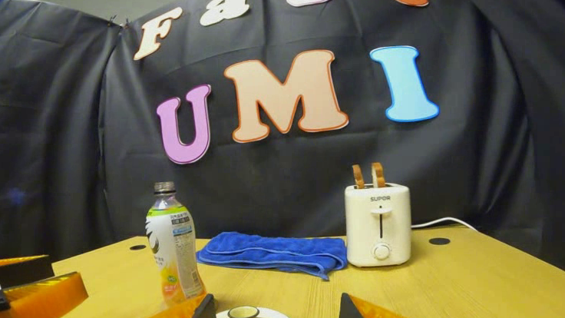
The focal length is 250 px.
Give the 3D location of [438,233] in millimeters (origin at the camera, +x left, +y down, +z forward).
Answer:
(-419, 209, 530)

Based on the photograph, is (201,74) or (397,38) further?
(201,74)

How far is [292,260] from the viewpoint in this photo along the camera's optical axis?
1.435 feet

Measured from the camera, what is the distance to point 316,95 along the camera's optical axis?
2.545 feet

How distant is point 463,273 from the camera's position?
0.290m

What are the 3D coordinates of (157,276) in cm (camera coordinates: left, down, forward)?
(26.0, 26.4, 40.3)

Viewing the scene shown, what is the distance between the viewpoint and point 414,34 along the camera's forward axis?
67.8 cm

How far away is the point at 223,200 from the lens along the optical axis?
0.825m

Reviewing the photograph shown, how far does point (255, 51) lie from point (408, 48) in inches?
21.63

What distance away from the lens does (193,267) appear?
277 millimetres

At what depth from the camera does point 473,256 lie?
1.127ft

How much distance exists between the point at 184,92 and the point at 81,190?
70.6cm

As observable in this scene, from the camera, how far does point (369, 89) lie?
729mm

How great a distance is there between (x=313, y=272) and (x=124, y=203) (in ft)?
3.040

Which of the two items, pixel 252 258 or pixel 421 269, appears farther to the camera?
pixel 252 258

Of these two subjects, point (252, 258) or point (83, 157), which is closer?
point (252, 258)

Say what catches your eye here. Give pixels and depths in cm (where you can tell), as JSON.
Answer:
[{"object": "bottle", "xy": [174, 244], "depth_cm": 26.1}, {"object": "folded blue towel", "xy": [273, 251], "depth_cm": 47.9}, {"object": "wooden table", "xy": [479, 294]}, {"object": "white toaster", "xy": [378, 225], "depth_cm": 39.8}]

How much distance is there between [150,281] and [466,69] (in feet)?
3.420
